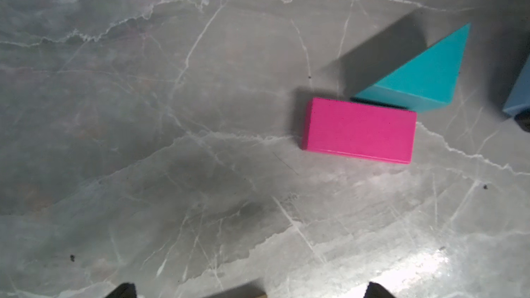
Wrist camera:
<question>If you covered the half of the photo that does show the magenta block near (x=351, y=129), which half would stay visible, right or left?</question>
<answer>left</answer>
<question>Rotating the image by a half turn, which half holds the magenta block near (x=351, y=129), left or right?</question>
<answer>left</answer>
